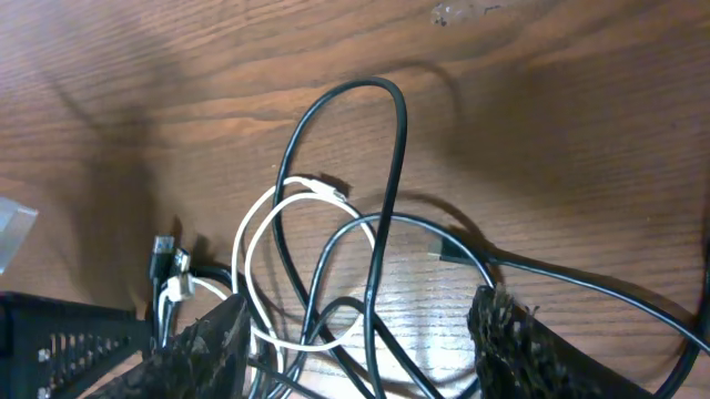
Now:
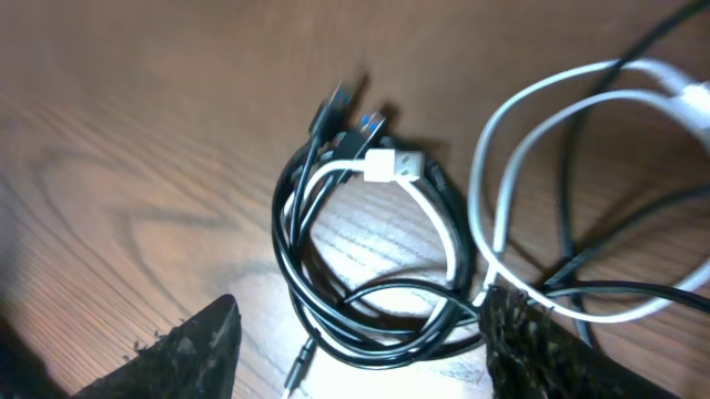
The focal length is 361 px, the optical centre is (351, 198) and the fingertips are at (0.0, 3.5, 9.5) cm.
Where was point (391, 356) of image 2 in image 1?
out of view
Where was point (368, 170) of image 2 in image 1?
[171, 294]
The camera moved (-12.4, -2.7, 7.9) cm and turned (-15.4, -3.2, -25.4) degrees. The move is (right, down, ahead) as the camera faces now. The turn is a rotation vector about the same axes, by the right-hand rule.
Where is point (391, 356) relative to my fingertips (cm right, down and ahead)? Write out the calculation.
Match in image 1: out of view, so can't triangulate
Estimated depth ≈ 17.6 cm
Right of the camera = (x − centre x) × depth / focal length = (391 − 351) × 17.6 / 361 = 2.0 cm
Down from the camera = (y − centre y) × depth / focal length = (356 − 198) × 17.6 / 361 = 7.7 cm
Offset = (right, down, depth) − fingertips = (2.0, 7.7, 17.6) − (0.0, 3.5, 9.5) = (2.0, 4.2, 8.1) cm
Between the fingers? no
